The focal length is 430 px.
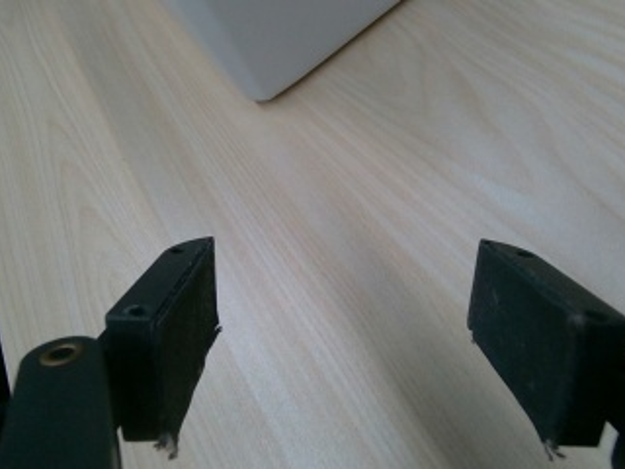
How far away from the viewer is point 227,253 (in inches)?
7.55

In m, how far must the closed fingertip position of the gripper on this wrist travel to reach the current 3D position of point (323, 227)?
0.070

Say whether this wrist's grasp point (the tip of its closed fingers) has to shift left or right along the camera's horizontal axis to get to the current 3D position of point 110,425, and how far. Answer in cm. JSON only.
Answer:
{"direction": "left", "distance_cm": 3.1}

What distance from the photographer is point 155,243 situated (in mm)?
206

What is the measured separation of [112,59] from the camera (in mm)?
277

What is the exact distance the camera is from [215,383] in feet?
0.557

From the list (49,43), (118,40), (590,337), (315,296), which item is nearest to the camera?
(590,337)

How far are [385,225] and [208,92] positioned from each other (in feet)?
0.434

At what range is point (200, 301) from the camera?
3.47 inches

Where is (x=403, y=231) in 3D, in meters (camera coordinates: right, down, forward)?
(0.036, -0.001, 0.170)

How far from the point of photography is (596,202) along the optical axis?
152mm

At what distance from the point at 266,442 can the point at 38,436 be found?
0.391ft

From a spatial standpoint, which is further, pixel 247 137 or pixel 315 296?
pixel 247 137

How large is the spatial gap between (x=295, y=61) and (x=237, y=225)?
0.269ft

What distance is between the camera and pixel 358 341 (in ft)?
0.523

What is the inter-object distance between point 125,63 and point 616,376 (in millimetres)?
296

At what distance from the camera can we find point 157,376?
6.8 centimetres

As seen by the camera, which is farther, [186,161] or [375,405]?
[186,161]

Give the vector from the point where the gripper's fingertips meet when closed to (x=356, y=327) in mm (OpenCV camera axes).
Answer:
(10, 29, 49)

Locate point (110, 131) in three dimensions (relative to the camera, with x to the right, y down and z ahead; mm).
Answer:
(-121, -61, 250)

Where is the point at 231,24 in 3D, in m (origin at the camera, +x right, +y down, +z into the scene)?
(-0.032, -0.083, 0.167)

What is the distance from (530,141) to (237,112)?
0.140m

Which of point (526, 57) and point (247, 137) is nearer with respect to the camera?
point (526, 57)

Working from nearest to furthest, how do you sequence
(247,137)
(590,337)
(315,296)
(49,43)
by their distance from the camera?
(590,337), (315,296), (247,137), (49,43)

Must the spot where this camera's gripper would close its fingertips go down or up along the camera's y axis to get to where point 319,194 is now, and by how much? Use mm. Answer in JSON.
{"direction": "up", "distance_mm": 24}

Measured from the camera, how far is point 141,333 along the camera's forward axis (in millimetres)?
66

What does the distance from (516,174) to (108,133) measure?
22.0 cm
